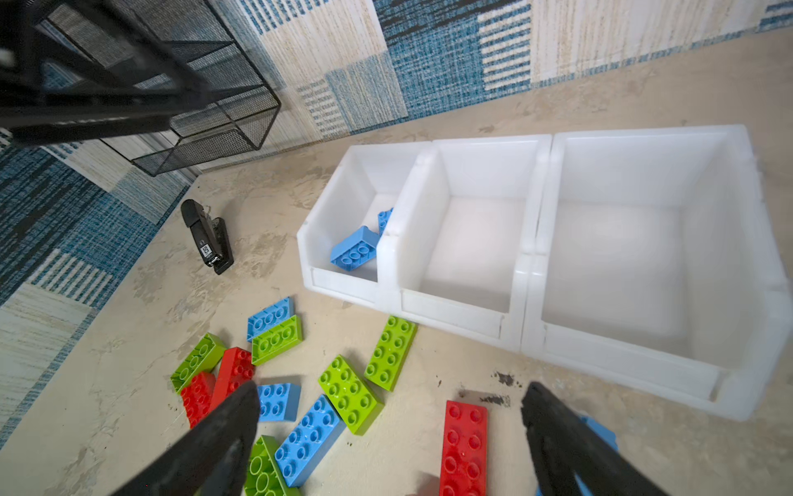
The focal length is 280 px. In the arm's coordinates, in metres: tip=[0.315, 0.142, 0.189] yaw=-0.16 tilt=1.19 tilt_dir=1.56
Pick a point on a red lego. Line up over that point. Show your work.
Red lego: pixel (464, 466)
Going straight down, the gripper lands at: (466, 451)
Offset right in the picture ≈ -0.004 m
Offset up in the picture ≈ -0.008 m
Picture right, in the arm's axes = (cos(yaw), sin(yaw)) = (cos(-0.16), sin(-0.16)) = (0.987, -0.159)
Picture up, in the arm's axes = (-sin(yaw), cos(yaw)) = (0.159, 0.987)
Move = offset right × picture right + offset up × picture up = -0.004 × (0.987, -0.159) + (-0.008) × (0.159, 0.987) = (-0.005, -0.007) m
Target = tip + move = (0.315, 0.142) + (-0.005, -0.007) = (0.310, 0.135) m
Distance to move = √((-0.005)² + (-0.007)²) = 0.009 m
Lined up before moving (within 0.02 m)? 0.009 < 0.02, so yes
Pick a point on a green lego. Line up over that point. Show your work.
Green lego: pixel (356, 401)
Going straight down, the gripper lands at: (466, 451)
Offset right in the picture ≈ -0.092 m
Offset up in the picture ≈ 0.039 m
Picture right, in the arm's axes = (cos(yaw), sin(yaw)) = (cos(-0.16), sin(-0.16)) = (0.987, -0.159)
Picture up, in the arm's axes = (-sin(yaw), cos(yaw)) = (0.159, 0.987)
Move = offset right × picture right + offset up × picture up = -0.092 × (0.987, -0.159) + 0.039 × (0.159, 0.987) = (-0.085, 0.053) m
Target = tip + move = (0.315, 0.142) + (-0.085, 0.053) = (0.230, 0.195) m
Distance to move = √((-0.085)² + 0.053²) = 0.100 m
Lined up before moving (within 0.02 m)? 0.100 ≥ 0.02, so no
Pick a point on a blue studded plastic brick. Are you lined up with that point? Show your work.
Blue studded plastic brick: pixel (315, 435)
Going straight down, the gripper lands at: (466, 451)
Offset right in the picture ≈ -0.131 m
Offset up in the picture ≈ 0.017 m
Picture right, in the arm's axes = (cos(yaw), sin(yaw)) = (cos(-0.16), sin(-0.16)) = (0.987, -0.159)
Picture up, in the arm's axes = (-sin(yaw), cos(yaw)) = (0.159, 0.987)
Move = offset right × picture right + offset up × picture up = -0.131 × (0.987, -0.159) + 0.017 × (0.159, 0.987) = (-0.127, 0.038) m
Target = tip + move = (0.315, 0.142) + (-0.127, 0.038) = (0.188, 0.180) m
Distance to move = √((-0.127)² + 0.038²) = 0.133 m
Lined up (within 0.02 m)? 0.133 ≥ 0.02, so no
